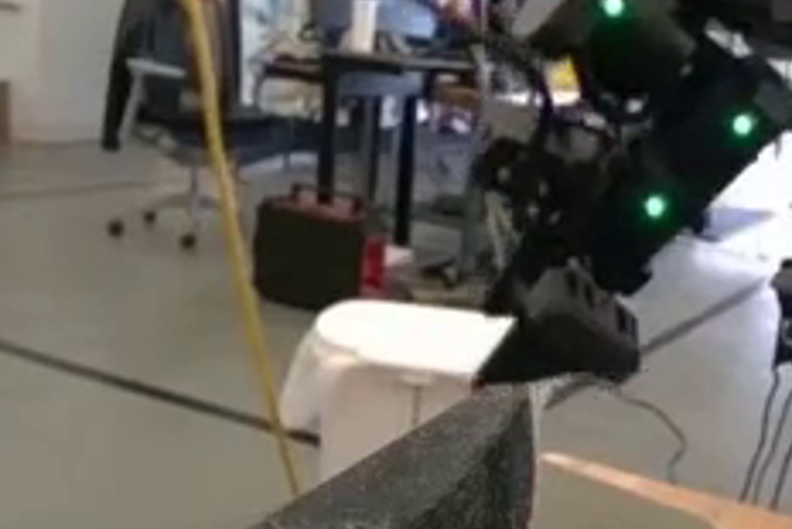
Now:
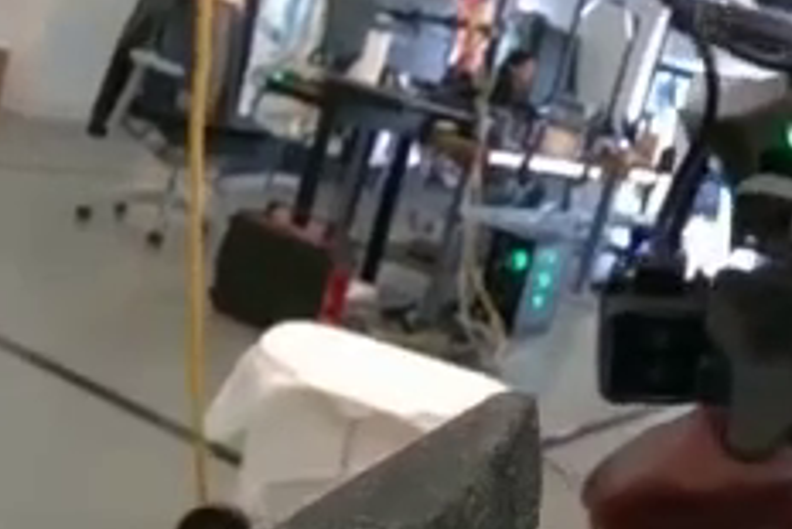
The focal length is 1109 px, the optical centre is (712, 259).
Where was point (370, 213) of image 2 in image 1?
[391, 178]
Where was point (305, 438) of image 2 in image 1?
[376, 411]
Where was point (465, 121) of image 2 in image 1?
[465, 70]
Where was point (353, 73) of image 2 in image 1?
[346, 43]
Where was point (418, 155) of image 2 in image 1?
[425, 112]
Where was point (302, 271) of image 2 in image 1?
[336, 249]
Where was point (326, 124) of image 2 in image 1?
[330, 98]
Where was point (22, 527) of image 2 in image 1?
out of view
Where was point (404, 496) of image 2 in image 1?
on the gripper
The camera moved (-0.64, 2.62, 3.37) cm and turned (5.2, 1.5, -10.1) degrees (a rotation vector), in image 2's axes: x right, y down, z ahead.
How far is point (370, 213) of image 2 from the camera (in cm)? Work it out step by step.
In image 1: (391, 178)
Lens distortion: small
Corrected for the turn = (391, 178) rotated by (-5.2, -1.5, 10.1) degrees = (371, 220)
Shift in y = 220 - 213 = 7 px, too small to triangulate
Depth by eye ≈ 440.7 cm
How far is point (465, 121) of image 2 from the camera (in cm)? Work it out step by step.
In image 1: (465, 70)
Lens distortion: small
Corrected for the turn = (465, 70) rotated by (-5.2, -1.5, 10.1) degrees = (466, 129)
Shift in y = 129 - 121 = 8 px, too small to triangulate
Depth by eye ≈ 439.8 cm
